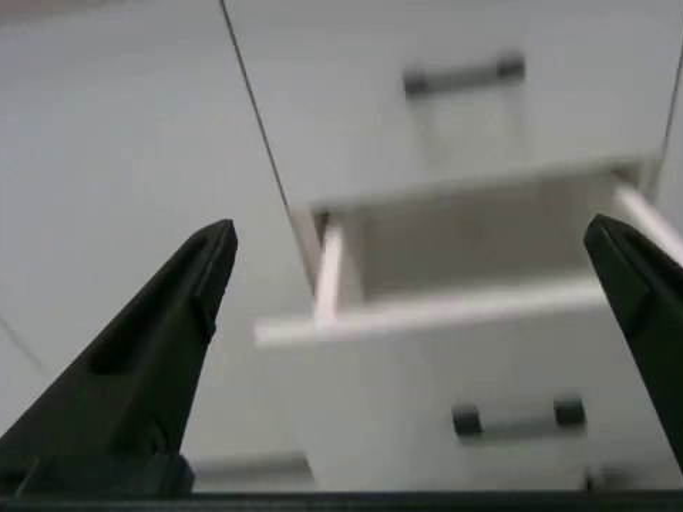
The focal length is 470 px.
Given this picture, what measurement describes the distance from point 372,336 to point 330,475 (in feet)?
0.576

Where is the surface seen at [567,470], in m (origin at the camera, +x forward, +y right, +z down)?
(0.406, 0.207, 0.197)

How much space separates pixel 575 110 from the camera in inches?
16.33

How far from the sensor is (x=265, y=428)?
0.681 meters

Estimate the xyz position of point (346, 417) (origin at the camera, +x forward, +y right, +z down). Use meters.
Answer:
(0.373, 0.004, 0.130)

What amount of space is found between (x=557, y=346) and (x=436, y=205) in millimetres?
439

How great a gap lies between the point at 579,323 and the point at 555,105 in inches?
8.52

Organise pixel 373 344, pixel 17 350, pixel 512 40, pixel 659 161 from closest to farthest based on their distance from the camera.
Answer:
pixel 373 344 < pixel 512 40 < pixel 659 161 < pixel 17 350

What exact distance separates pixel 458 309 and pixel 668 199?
309mm

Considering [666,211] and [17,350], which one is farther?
[17,350]

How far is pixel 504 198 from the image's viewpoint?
2.373 feet

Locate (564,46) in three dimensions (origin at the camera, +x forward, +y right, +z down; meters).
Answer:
(0.387, 0.192, -0.182)

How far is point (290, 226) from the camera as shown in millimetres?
499

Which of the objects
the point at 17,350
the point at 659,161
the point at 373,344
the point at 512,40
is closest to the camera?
the point at 373,344

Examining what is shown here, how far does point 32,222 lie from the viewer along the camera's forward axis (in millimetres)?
515

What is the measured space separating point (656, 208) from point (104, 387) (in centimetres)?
54.0

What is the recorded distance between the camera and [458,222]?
2.303 ft

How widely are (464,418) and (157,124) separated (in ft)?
1.242

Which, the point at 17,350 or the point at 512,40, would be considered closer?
the point at 512,40

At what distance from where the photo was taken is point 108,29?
0.403m

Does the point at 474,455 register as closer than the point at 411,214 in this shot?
Yes

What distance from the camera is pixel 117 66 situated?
420 mm

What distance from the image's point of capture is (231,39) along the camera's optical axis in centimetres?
40.2
